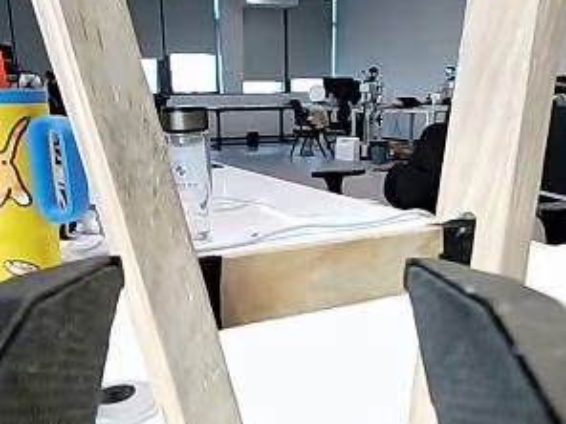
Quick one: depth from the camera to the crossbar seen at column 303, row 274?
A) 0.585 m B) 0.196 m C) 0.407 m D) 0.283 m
B)
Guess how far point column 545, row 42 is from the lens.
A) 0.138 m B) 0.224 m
B)
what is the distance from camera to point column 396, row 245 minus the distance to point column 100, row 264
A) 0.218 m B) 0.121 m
B)
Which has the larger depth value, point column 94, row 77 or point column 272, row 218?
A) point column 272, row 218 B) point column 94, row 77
A)
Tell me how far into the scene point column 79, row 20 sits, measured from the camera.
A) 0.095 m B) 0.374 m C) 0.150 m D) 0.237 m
C)
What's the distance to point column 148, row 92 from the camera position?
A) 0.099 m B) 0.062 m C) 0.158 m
C)
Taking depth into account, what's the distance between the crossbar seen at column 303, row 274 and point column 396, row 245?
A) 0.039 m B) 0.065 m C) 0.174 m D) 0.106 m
A)
